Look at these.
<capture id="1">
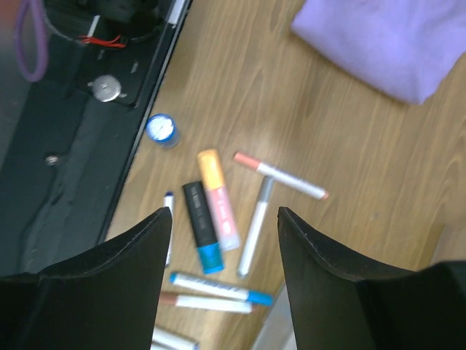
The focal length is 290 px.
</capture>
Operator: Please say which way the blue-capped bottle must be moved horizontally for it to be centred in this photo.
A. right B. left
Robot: A
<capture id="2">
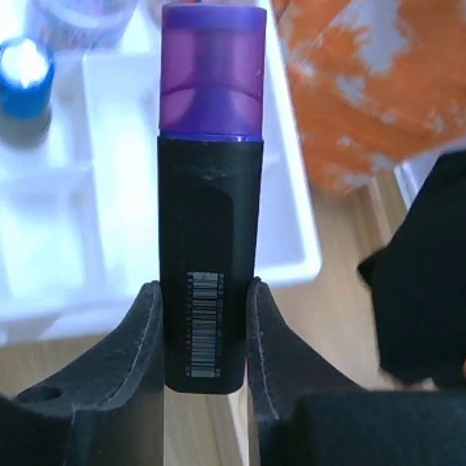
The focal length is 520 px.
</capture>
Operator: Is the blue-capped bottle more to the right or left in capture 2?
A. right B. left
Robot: B
